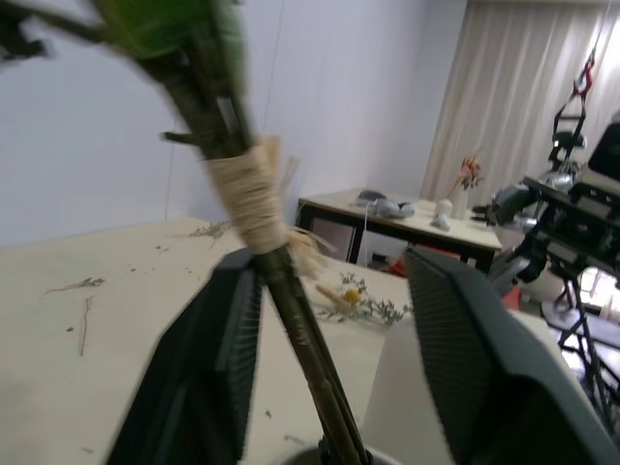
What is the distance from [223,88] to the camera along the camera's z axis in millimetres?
78

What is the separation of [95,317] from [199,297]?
0.431 m

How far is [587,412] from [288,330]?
0.065 metres

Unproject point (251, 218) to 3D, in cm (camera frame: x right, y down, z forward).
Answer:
(-1.3, -0.4, 8.8)

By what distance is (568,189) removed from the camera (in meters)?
0.259

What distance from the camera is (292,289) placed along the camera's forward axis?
0.314 feet

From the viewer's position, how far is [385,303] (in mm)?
652

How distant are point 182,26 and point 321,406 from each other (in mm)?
101

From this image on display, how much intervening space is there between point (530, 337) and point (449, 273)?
1.8cm

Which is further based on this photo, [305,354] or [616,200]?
[616,200]

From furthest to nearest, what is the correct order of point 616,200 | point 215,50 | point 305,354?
point 616,200 → point 305,354 → point 215,50

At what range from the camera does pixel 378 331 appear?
55.2cm

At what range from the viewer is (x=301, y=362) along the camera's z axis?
10.5cm

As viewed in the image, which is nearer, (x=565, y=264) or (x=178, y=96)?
(x=178, y=96)

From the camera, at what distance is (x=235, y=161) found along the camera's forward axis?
0.276 feet

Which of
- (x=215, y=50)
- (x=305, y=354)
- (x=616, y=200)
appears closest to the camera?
(x=215, y=50)

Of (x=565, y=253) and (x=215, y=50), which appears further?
(x=565, y=253)

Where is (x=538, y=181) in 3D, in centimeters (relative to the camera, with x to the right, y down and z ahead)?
(16.7, -3.8, 27.7)

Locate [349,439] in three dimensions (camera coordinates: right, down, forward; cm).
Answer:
(1.2, 6.3, 11.5)

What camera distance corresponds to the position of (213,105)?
7.9cm

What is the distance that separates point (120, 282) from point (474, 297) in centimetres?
54.3

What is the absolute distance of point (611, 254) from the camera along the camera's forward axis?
0.792 ft
